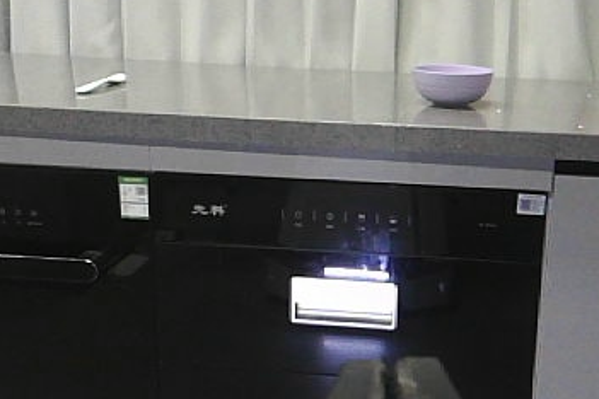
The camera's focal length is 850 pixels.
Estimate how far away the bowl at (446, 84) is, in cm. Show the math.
Real span ≈ 11.4 cm
Edge pixels: (415, 84), (488, 84)
Span in pixels = 488 − 415 = 73 px
Distance from the camera = focal length × real span ÷ span in pixels = 850 × 11.4 ÷ 73 = 132.7 cm
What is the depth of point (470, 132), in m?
1.178
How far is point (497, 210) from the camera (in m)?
1.226
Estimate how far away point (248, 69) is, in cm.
175.4
